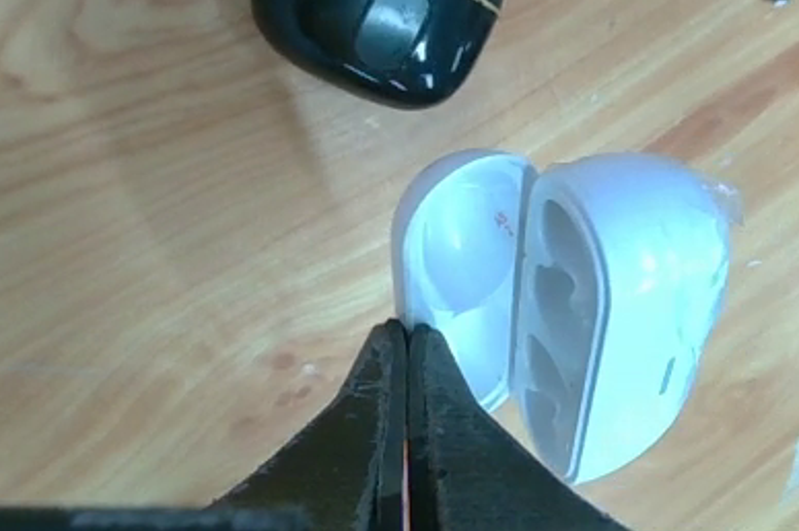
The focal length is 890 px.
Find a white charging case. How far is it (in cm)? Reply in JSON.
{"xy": [561, 262], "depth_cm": 12.4}
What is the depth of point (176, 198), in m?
0.201
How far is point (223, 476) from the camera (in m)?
0.231
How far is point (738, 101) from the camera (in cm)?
26.5
